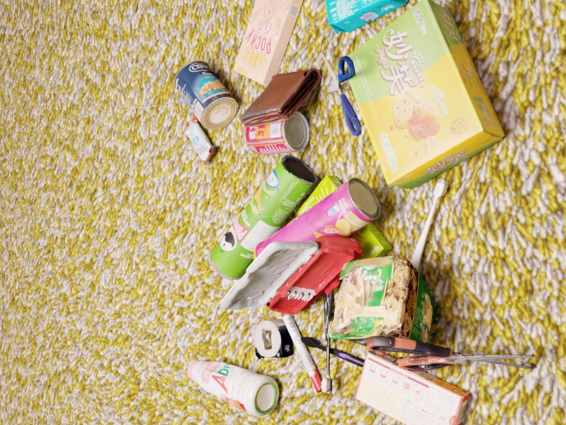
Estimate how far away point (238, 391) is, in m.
1.072
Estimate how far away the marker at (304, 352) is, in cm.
102.9
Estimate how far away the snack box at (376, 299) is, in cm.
86.3
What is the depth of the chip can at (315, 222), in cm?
94.5
